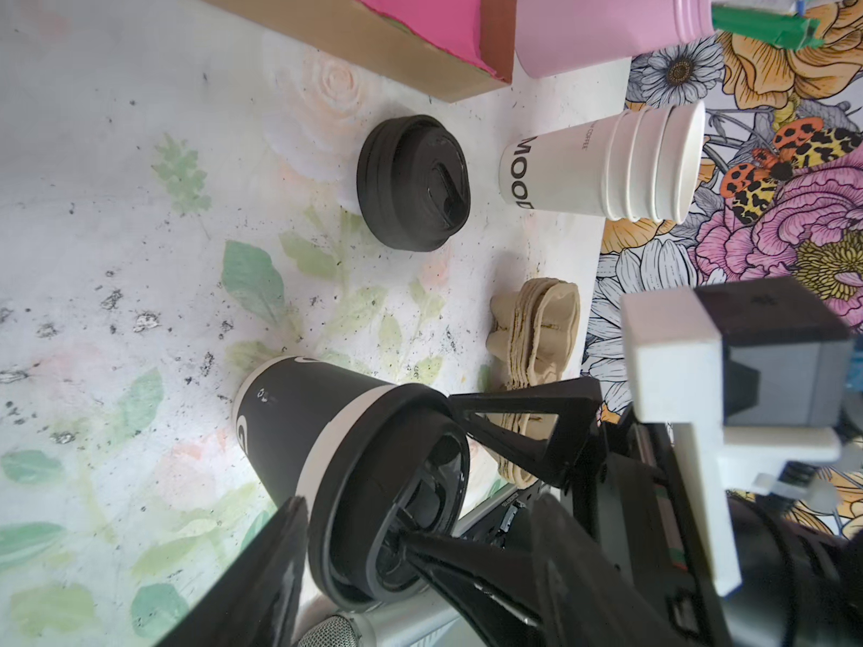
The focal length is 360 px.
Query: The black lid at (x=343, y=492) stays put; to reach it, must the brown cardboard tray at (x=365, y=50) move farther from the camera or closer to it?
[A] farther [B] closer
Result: [B] closer
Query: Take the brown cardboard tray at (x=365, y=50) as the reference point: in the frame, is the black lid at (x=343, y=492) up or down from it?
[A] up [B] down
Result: [B] down
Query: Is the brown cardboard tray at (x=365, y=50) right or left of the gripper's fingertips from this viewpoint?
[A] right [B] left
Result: [B] left
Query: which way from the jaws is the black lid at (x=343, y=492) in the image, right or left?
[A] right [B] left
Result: [B] left
